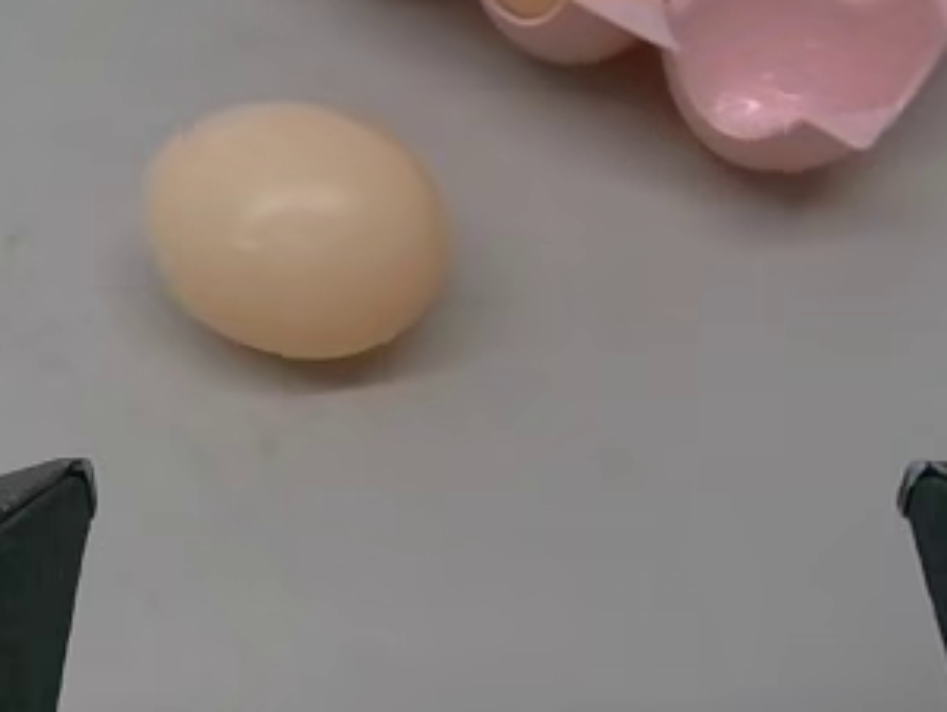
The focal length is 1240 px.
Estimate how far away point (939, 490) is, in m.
0.099
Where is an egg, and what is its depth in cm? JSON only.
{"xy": [296, 224], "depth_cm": 17.7}
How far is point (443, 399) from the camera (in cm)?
19.6
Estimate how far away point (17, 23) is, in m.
0.246
